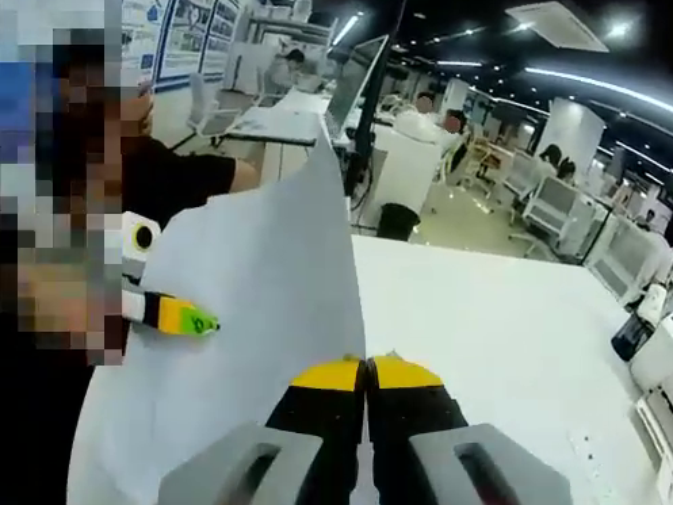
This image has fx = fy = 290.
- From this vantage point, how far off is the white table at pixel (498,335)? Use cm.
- 38.7 centimeters
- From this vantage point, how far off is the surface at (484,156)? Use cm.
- 351.8 centimeters
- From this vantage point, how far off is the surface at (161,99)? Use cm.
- 196.6 centimeters
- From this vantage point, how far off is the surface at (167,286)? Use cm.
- 22.2 centimeters
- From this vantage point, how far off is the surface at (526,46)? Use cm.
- 249.9 centimeters
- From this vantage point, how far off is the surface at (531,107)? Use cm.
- 375.6 centimeters
